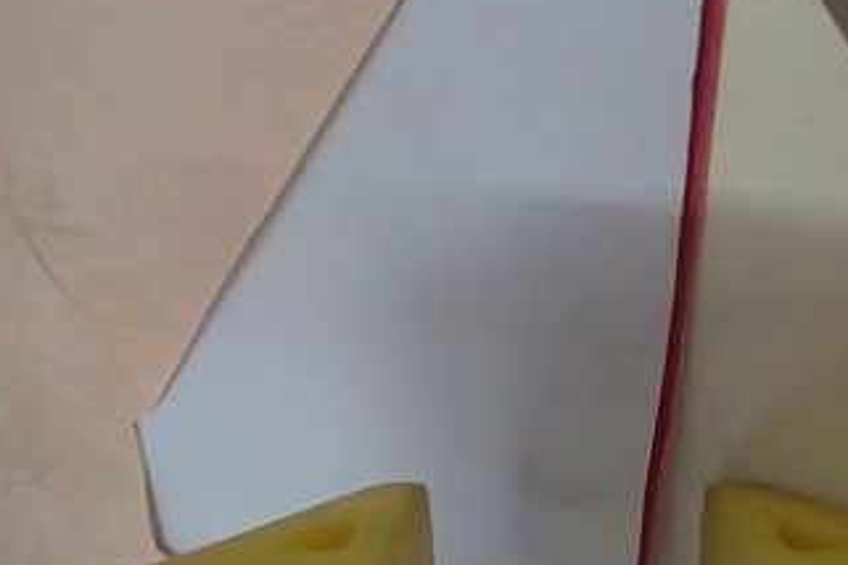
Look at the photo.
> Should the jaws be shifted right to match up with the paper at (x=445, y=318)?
No
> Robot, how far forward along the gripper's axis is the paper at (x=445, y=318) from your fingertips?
0.017 metres along the approach axis.
